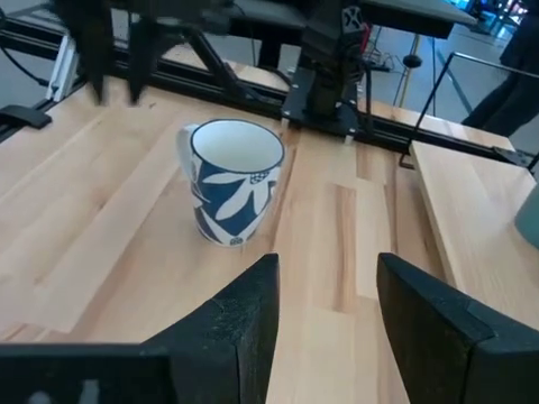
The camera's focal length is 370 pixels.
how wide the white patterned mug is?
(A) 8.3 centimetres
(B) 5.0 centimetres
-> A
Depth of the white patterned mug from the viewer?
(A) 36.4 centimetres
(B) 4.9 centimetres
(C) 9.6 centimetres
(D) 18.7 centimetres
-> A
The length of the white patterned mug is what?
(A) 11.9 centimetres
(B) 6.8 centimetres
-> A
